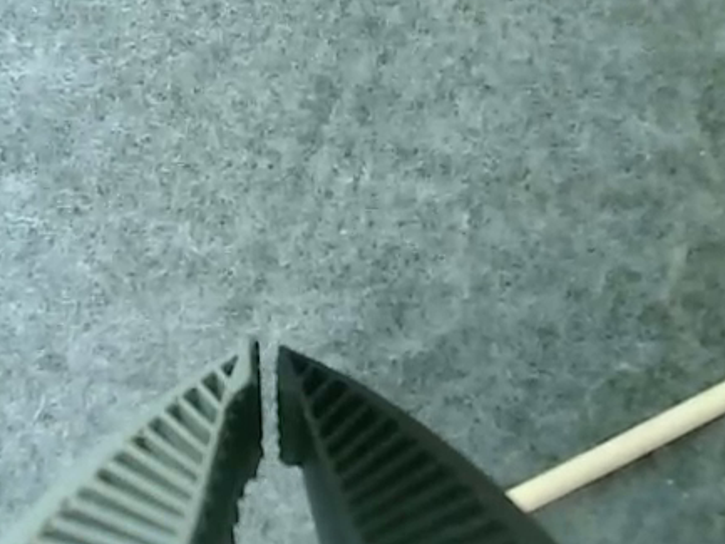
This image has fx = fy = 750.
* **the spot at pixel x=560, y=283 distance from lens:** 0.173 m
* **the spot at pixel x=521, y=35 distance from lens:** 0.174 m
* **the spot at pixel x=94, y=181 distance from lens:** 0.170 m
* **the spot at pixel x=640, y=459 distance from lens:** 0.172 m
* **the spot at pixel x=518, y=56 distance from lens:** 0.174 m
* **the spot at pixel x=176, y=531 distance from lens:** 0.088 m
